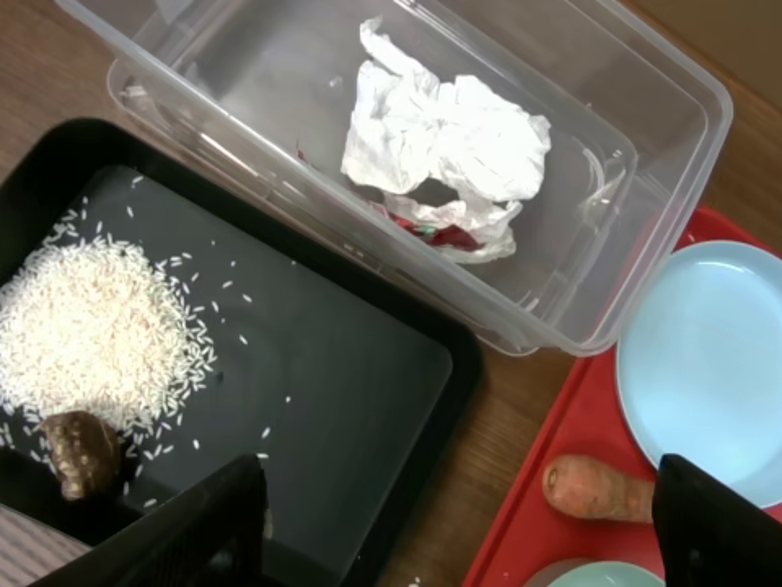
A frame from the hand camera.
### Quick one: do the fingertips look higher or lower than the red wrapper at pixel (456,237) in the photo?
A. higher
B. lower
B. lower

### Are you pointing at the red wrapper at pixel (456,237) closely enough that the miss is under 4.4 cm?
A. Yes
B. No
A. Yes

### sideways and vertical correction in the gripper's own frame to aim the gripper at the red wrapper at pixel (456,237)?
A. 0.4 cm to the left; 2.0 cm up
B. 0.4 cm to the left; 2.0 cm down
B. 0.4 cm to the left; 2.0 cm down

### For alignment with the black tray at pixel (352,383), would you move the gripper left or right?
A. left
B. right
A. left

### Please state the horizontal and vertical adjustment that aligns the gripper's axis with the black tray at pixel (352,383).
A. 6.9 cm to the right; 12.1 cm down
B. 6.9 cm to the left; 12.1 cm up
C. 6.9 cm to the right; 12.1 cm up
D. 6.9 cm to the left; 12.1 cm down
D. 6.9 cm to the left; 12.1 cm down

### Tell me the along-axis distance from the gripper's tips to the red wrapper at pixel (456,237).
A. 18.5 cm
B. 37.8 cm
A. 18.5 cm

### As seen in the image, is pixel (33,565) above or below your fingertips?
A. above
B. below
B. below

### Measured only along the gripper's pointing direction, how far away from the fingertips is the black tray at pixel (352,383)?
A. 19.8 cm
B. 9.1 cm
A. 19.8 cm

